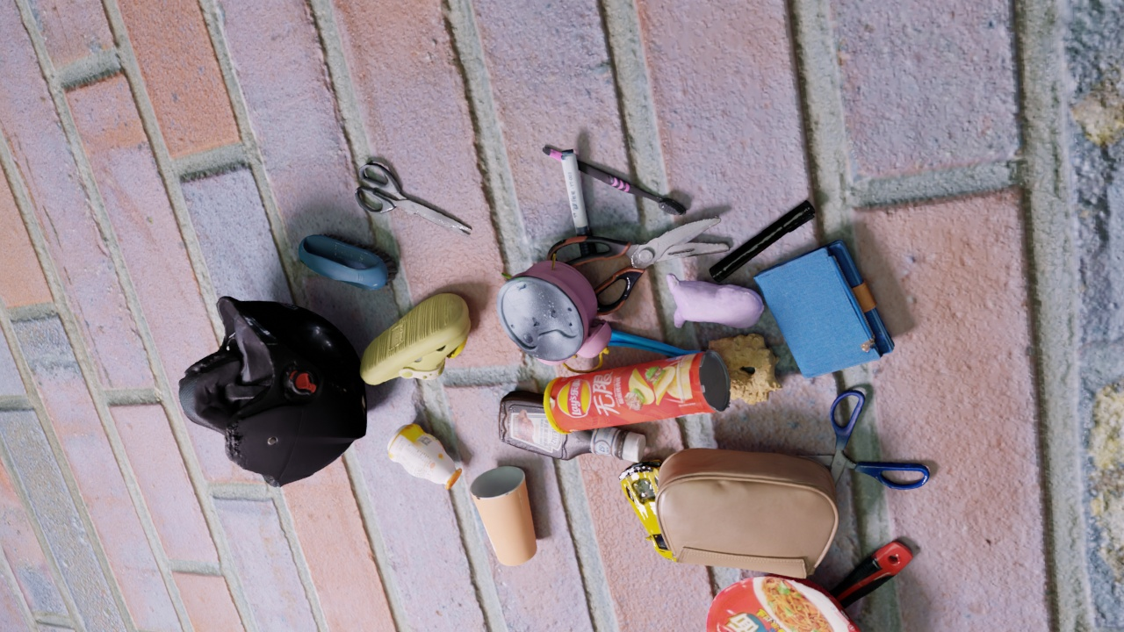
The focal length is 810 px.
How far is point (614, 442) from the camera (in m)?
1.03
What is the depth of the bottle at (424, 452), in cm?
115.7
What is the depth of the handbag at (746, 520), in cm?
94.1
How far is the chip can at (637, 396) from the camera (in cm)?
93.6
